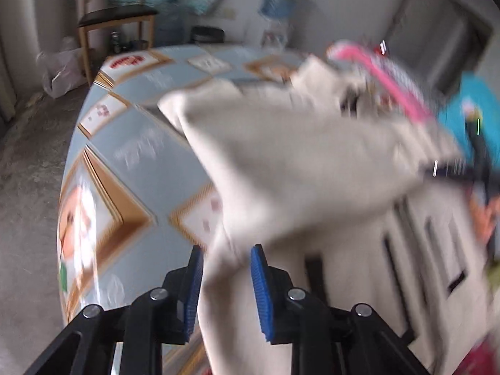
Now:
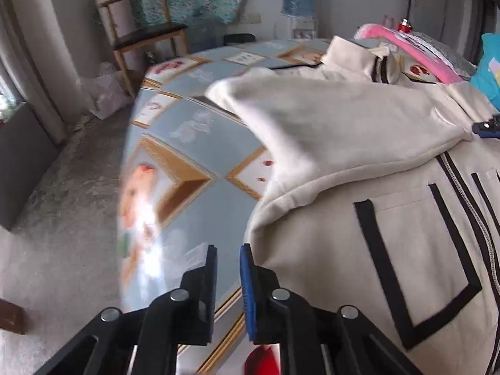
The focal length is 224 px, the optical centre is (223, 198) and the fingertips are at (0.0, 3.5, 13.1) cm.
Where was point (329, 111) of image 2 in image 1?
[289, 146]
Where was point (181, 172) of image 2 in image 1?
[121, 206]
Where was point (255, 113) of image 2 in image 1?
[208, 143]
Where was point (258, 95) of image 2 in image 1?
[215, 118]
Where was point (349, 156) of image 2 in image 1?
[302, 203]
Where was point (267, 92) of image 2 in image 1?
[225, 115]
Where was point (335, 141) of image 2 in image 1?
[290, 184]
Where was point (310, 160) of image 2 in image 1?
[261, 207]
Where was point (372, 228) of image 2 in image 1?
[319, 286]
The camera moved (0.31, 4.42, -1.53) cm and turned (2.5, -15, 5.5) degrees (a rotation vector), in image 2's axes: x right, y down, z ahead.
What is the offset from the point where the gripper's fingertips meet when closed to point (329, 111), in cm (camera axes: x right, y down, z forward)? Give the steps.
In image 1: (289, 146)
Lens distortion: too large to triangulate
Estimated depth ≈ 22.0 cm
Right of the camera ≈ 12.0 cm
Down from the camera ≈ -9.9 cm
Offset = (right, down, depth) - fingertips = (12.0, -9.9, 22.0) - (0.0, 3.5, 13.1) = (12.0, -13.4, 8.9) cm
Between the fingers? no
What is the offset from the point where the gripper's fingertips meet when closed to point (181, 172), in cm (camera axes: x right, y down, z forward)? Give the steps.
In image 1: (121, 206)
Lens distortion: small
Corrected for the turn = (121, 206) rotated by (-2.5, 15, -5.5) degrees = (187, 221)
Parallax in y = 221 - 172 = 49 px
Pixels from centre = 221 - 198 = 23 px
Depth = (focal length * move down - pixels from centre * move ahead) / parallax = (224 * 4.42 - 23 * (-1.53)) / 49 = (990.08 - (-35.19)) / 49 = 1025.27 / 49 = 20.9 cm
Right of the camera ≈ -4.0 cm
Down from the camera ≈ -2.6 cm
Offset = (right, down, depth) - fingertips = (-4.0, -2.6, 20.9) - (0.0, 3.5, 13.1) = (-4.0, -6.1, 7.8) cm
Between the fingers? no
